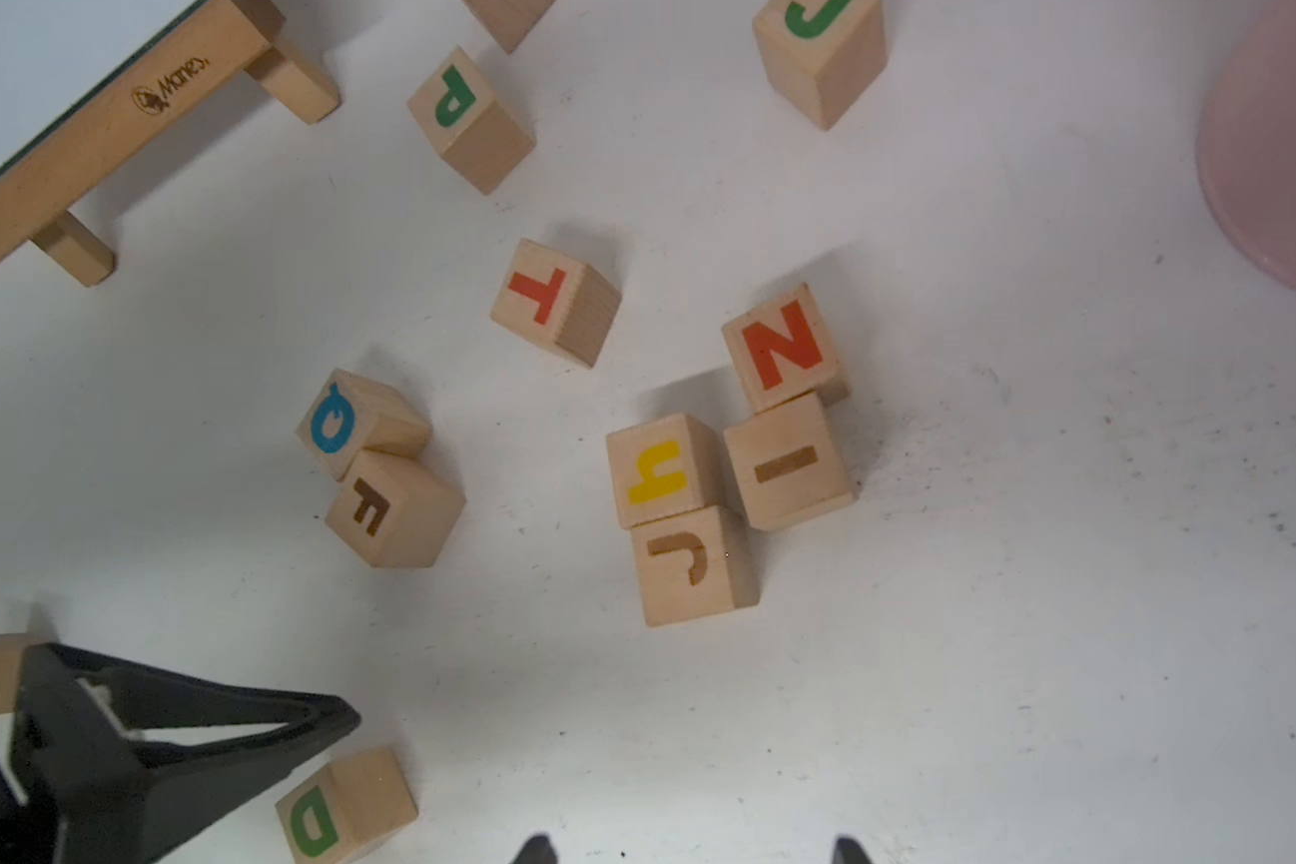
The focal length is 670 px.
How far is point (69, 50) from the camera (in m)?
0.267
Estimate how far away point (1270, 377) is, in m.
0.185
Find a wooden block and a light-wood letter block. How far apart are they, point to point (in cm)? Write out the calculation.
Wooden block: pixel (818, 25), depth ≈ 20.7 cm
Light-wood letter block: pixel (478, 137), depth ≈ 25.3 cm
Difference across the image ≈ 12.0 cm
Depth difference = 25.3 - 20.7 = 4.6 cm
Distance = √(difference across the image² + depth difference²) = √(12.0² + 4.6²) = 12.9 cm
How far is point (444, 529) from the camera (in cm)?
26.2
